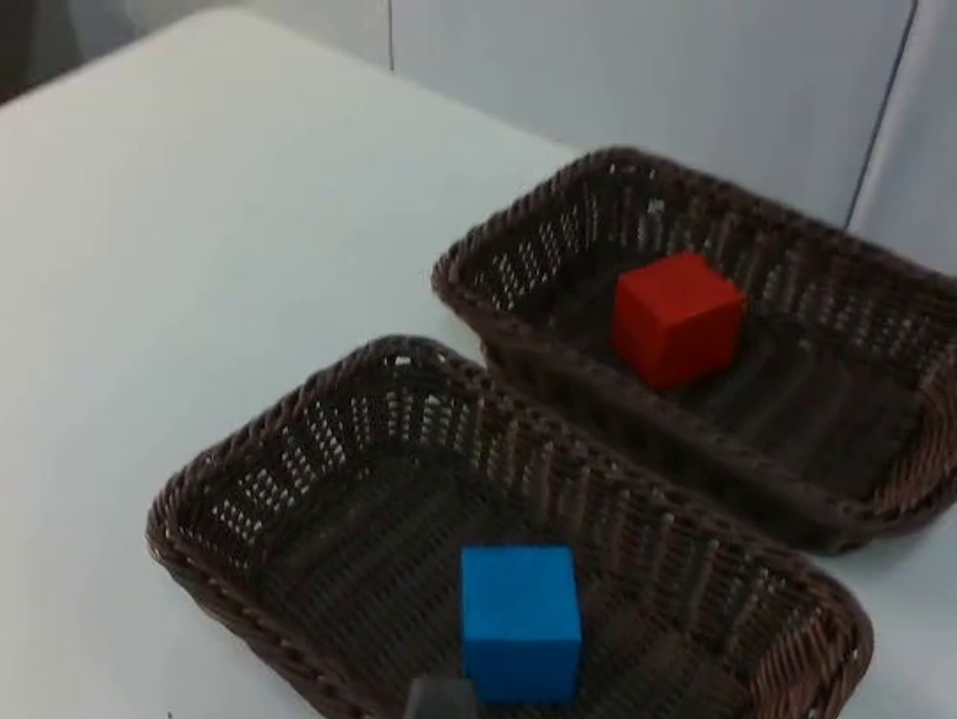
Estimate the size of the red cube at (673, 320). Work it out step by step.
Physical size ~ 7.5 cm
Edge pixels: (615, 342), (742, 296)
Apparent size = sqrt((742 - 615)**2 + (342 - 296)**2) = 135 px
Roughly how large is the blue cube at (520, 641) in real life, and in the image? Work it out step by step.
Physical size ~ 6.8 cm
Edge pixels: (520, 548), (520, 702)
Apparent size = 702 - 548 = 154 px
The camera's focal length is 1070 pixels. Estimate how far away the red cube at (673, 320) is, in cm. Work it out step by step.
Distance = focal length * physical size / apparent size = 1070 * 7.5 / 135 = 59.4 cm
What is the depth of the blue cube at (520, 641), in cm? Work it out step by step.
Distance = focal length * physical size / apparent size = 1070 * 6.8 / 154 = 47.2 cm
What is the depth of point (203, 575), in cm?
47.9
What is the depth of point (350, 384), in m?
0.566
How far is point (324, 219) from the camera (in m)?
0.772
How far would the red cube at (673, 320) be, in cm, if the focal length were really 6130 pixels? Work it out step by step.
Distance = focal length * physical size / apparent size = 6130 * 7.5 / 135 = 340.6 cm
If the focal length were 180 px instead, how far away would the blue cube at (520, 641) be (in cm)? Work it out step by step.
Distance = focal length * physical size / apparent size = 180 * 6.8 / 154 = 7.9 cm
